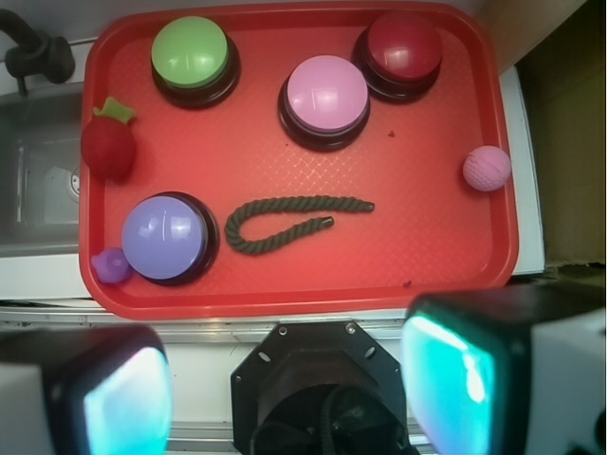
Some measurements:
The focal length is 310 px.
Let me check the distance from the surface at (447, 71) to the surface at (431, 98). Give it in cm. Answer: 3.6
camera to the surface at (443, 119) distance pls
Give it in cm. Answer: 31.1
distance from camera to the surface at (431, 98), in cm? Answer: 31.2
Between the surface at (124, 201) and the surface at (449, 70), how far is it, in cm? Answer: 35.8
